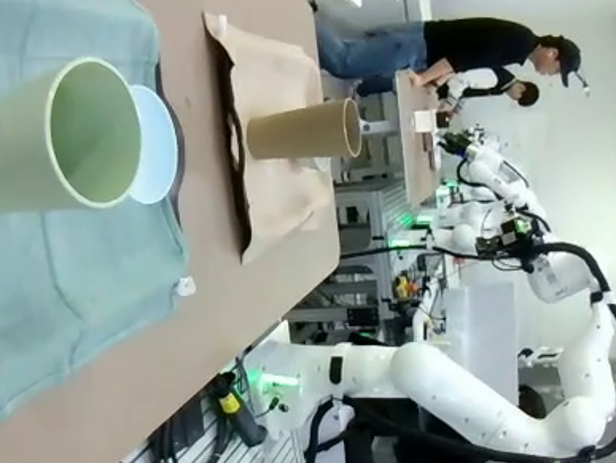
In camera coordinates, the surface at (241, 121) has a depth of 33.2 in.
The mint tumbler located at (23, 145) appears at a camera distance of 11.3 in.
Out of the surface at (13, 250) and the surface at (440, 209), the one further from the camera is the surface at (440, 209).
